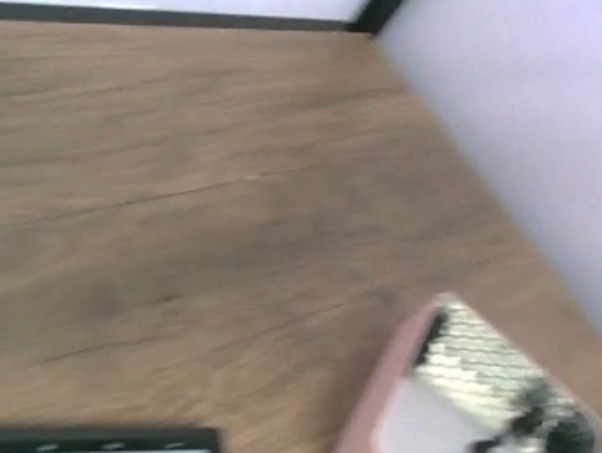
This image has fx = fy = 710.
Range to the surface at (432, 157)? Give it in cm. 74.0 centimeters.
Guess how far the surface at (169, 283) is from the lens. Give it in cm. Its depth is about 45.7 centimeters.
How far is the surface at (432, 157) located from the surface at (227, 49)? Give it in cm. That's roughly 23.6 centimeters.
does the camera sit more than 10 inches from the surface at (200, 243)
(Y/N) Y.
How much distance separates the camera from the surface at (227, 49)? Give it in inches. Somewhere near 25.9 inches.
